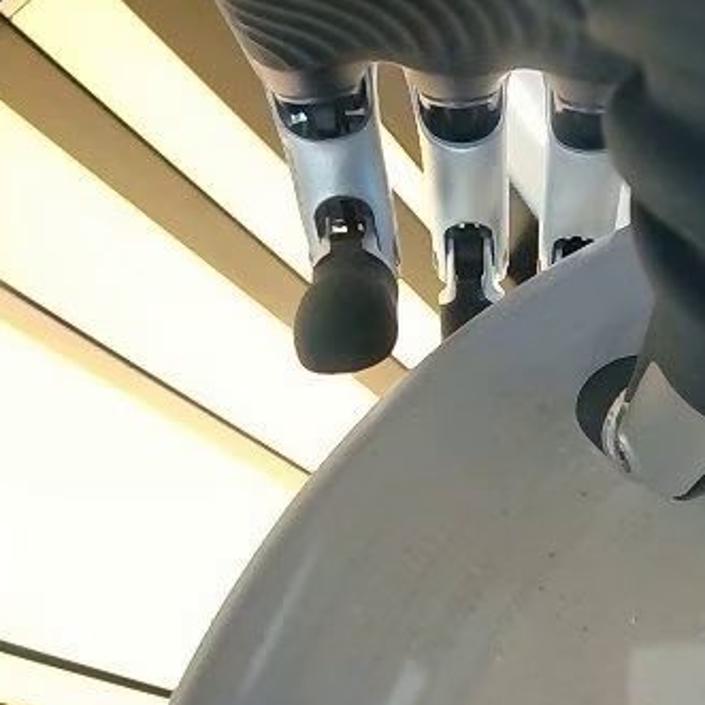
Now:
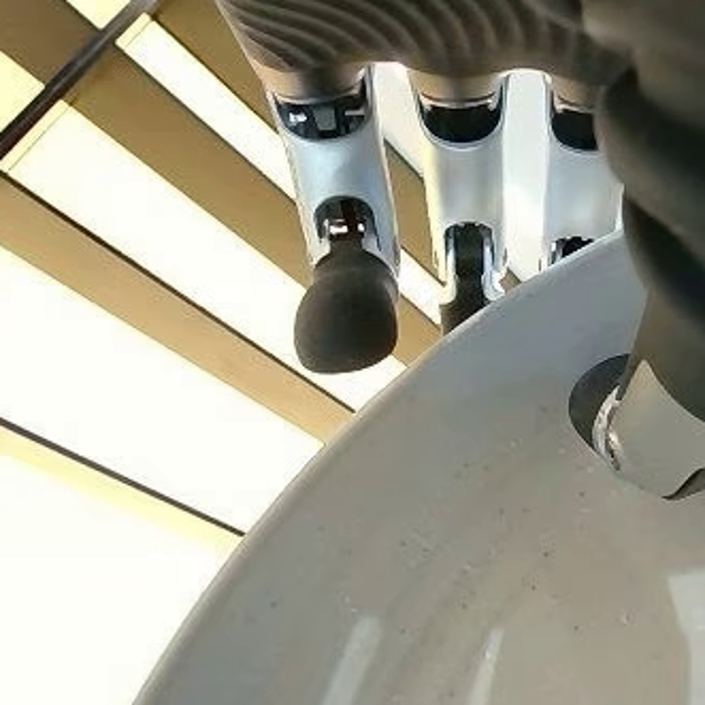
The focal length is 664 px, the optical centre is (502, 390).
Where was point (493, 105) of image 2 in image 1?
on the gripper
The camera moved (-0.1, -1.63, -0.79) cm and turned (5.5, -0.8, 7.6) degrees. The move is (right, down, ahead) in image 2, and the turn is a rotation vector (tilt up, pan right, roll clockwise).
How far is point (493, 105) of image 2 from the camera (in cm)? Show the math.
Match in image 1: it moves with the camera, so can't triangulate
Depth by eye ≈ 15.4 cm
